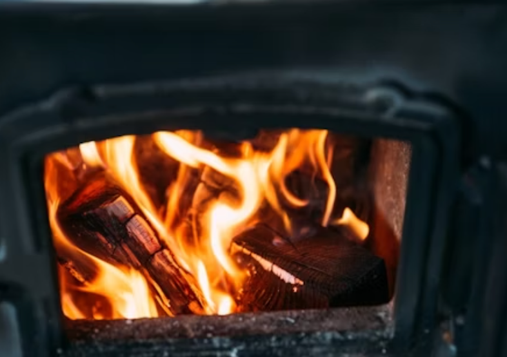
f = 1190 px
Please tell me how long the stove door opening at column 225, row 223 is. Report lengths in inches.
From one end to the other, the stove door opening at column 225, row 223 is roughly 10.0 in.

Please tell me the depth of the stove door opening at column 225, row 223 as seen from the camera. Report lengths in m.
Looking through the camera, the stove door opening at column 225, row 223 is about 0.877 m away.

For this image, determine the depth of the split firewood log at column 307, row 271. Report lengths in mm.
The distance between the lens and the split firewood log at column 307, row 271 is 832 mm.

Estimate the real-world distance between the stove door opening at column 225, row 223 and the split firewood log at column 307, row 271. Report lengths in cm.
Straight-line distance, the stove door opening at column 225, row 223 to the split firewood log at column 307, row 271: 8.0 cm.

